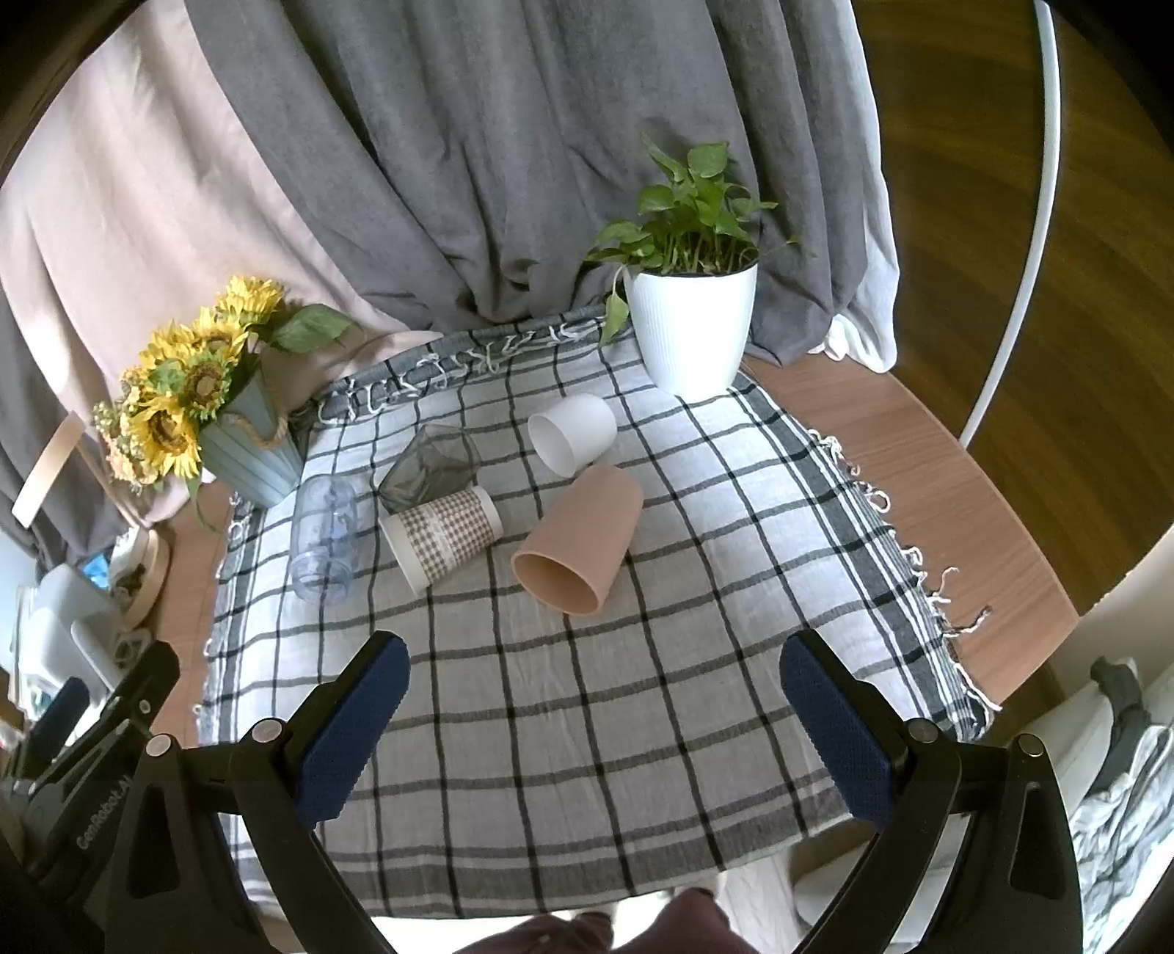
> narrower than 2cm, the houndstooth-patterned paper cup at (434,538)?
no
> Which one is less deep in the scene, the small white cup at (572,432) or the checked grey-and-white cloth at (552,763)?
checked grey-and-white cloth
